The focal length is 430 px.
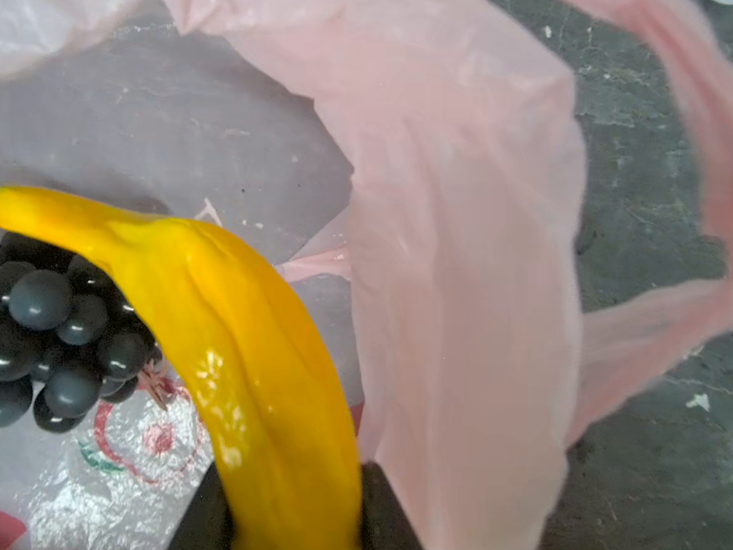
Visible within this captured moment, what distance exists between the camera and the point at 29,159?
17.5 cm

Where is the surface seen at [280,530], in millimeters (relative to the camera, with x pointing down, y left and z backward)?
(42, 16, -77)

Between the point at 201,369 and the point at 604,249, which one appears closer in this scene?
the point at 201,369

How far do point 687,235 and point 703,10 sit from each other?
109 millimetres

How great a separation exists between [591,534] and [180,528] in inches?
8.76

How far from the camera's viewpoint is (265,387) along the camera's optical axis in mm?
78

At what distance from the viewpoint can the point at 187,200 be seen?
0.623 ft

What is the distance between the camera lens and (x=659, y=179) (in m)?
0.236

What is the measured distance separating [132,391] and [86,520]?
6.1 centimetres

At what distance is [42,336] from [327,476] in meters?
0.119

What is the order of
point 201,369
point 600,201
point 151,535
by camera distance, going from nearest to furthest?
point 201,369, point 151,535, point 600,201

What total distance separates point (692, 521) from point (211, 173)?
0.279 m

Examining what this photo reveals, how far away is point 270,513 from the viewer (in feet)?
0.251

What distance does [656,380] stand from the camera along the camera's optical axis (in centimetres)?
23.7

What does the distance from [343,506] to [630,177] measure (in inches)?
8.66

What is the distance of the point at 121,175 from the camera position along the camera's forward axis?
184mm

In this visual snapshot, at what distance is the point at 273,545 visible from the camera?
77 mm

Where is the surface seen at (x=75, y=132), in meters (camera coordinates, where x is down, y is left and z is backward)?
(-0.063, 0.139, -0.179)

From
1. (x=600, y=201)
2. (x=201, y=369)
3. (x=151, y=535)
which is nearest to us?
(x=201, y=369)

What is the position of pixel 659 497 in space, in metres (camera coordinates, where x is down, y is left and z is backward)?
(0.098, -0.136, -0.238)

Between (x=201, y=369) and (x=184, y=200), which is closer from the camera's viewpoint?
(x=201, y=369)

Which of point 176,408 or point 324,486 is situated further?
point 176,408

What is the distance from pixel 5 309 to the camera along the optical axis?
130 mm
